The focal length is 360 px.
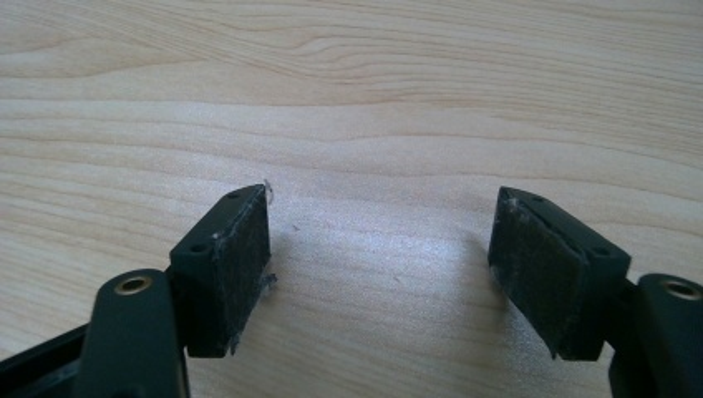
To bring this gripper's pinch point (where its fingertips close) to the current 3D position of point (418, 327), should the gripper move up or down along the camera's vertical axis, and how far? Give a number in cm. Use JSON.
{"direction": "down", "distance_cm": 2.7}

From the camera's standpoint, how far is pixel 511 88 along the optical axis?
0.136 metres

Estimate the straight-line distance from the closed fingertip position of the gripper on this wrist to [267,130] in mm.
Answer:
50

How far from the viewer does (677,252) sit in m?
0.104

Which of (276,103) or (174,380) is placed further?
(276,103)

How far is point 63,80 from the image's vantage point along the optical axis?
0.451 feet

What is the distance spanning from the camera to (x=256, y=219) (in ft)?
0.266

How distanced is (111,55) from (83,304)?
10.2 cm

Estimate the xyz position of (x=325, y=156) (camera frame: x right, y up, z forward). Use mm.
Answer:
(-8, 14, 120)

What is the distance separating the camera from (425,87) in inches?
5.35

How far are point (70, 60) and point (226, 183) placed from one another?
0.092 m

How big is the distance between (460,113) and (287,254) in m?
0.078

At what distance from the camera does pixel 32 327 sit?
94 millimetres

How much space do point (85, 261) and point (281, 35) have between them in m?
0.109

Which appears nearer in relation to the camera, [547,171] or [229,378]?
[229,378]

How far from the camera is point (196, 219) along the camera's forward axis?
0.109 m

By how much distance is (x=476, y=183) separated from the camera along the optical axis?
0.379 feet

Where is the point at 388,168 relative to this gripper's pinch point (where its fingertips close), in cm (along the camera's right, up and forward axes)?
(0.4, 1.6, 0.6)

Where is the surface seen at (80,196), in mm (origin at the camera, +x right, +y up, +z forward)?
(-85, 1, 113)

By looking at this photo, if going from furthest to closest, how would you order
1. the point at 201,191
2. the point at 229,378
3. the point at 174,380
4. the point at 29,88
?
1. the point at 29,88
2. the point at 201,191
3. the point at 229,378
4. the point at 174,380

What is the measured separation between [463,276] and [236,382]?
6.5 cm

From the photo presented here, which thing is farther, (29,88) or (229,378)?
(29,88)

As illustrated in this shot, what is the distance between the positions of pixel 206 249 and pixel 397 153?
0.247ft

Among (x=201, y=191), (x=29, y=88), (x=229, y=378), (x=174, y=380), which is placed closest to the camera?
(x=174, y=380)

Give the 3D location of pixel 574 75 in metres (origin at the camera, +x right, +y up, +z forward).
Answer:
(0.087, 0.048, 0.139)

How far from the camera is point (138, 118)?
5.04 inches

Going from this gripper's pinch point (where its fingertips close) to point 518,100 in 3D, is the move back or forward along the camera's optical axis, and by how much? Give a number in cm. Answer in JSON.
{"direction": "forward", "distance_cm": 2.1}
